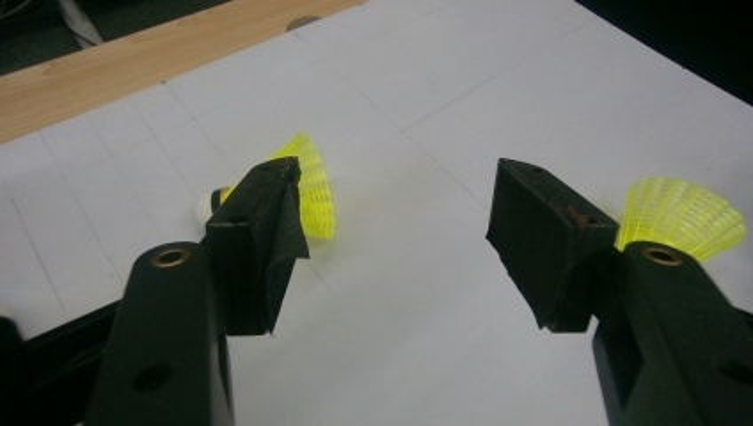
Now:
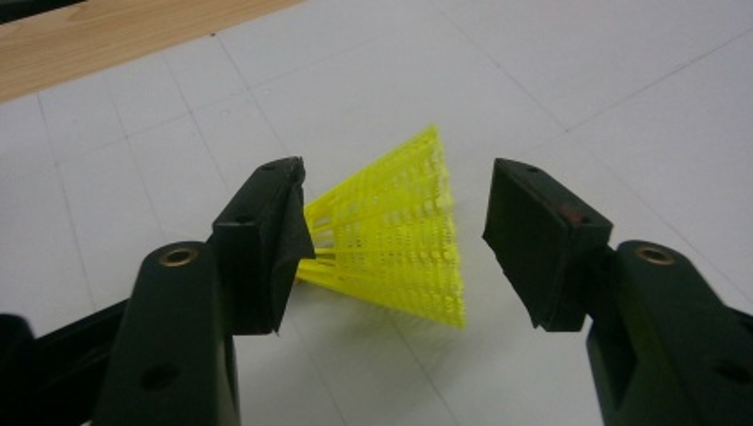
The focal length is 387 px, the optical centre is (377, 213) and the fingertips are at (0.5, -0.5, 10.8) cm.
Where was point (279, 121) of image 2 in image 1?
[217, 138]
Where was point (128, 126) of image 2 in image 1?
[111, 149]
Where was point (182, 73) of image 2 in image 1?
[144, 110]
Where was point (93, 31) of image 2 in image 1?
[65, 82]
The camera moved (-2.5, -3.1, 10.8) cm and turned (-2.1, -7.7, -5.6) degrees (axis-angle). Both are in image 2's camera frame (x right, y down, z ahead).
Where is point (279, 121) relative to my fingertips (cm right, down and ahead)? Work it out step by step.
Same point in image 1: (217, 138)
Lens distortion: small
Corrected for the turn = (217, 138) rotated by (2.1, 7.7, 5.6) degrees = (282, 114)
Disparity in y = 114 − 121 = -7 px, too small to triangulate
Depth by eye ≈ 18.5 cm
Right of the camera = (x − centre x) × depth ÷ focal length = (279 − 377) × 18.5 ÷ 387 = -4.7 cm
Down from the camera = (y − centre y) × depth ÷ focal length = (121 − 213) × 18.5 ÷ 387 = -4.4 cm
Offset = (right, down, depth) − fingertips = (-4.7, -4.4, 18.5) − (0.5, -0.5, 10.8) = (-5.2, -3.9, 7.7) cm
Between the fingers? no
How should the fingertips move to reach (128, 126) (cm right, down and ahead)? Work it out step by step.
Same point in image 1: (111, 149)
Lens distortion: small
Corrected for the turn = (111, 149) rotated by (2.1, 7.7, 5.6) degrees = (187, 118)
Disparity in x = 187 − 128 = 59 px
Pixels from centre = 187 − 377 = -190 px
Depth = (focal length × move right − pixels from centre × move ahead) ÷ disparity = (387 × (-2.5) − (-190) × 10.8) ÷ 59 = (-967.5 − (-2052)) ÷ 59 = 1084.5 ÷ 59 = 18.4 cm
Right of the camera = (x − centre x) × depth ÷ focal length = (128 − 377) × 18.4 ÷ 387 = -11.8 cm
Down from the camera = (y − centre y) × depth ÷ focal length = (126 − 213) × 18.4 ÷ 387 = -4.1 cm
Offset = (right, down, depth) − fingertips = (-11.8, -4.1, 18.4) − (0.5, -0.5, 10.8) = (-12.3, -3.6, 7.6) cm
Between the fingers? no
